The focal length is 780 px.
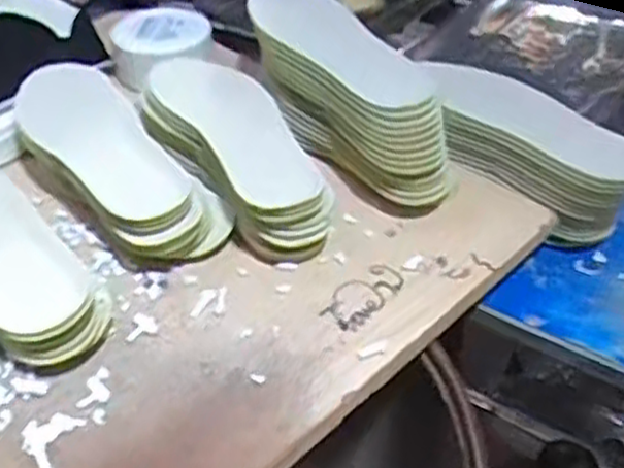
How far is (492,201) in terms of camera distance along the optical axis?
70.3 cm

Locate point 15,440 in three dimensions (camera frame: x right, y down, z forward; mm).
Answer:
(-181, 126, 480)

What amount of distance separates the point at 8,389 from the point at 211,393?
13.2cm

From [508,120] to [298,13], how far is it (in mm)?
272

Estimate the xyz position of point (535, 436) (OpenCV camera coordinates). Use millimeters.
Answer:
(322, 291, 1116)

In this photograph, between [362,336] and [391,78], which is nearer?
[362,336]

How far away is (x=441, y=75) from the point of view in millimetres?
840

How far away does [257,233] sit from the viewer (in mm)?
605

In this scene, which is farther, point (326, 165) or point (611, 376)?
point (326, 165)

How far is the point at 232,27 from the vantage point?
1.059 meters

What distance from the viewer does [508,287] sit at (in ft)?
2.199

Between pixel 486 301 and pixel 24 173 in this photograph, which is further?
pixel 24 173

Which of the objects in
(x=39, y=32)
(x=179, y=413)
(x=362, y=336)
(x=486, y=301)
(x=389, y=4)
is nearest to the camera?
(x=179, y=413)

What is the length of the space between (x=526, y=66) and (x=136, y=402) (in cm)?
81.2

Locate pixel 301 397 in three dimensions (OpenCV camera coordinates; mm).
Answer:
(-7, 109, 521)

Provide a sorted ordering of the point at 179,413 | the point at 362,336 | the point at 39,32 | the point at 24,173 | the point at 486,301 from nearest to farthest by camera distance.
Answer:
the point at 179,413
the point at 362,336
the point at 486,301
the point at 24,173
the point at 39,32

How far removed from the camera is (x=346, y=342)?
22.04 inches

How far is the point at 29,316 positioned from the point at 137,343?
76 millimetres

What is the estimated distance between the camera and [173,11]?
2.786 feet

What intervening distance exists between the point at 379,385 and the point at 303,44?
1.316 ft

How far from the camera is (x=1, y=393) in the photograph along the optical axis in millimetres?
512

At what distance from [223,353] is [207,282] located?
0.076 m

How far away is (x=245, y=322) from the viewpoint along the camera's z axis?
572 mm
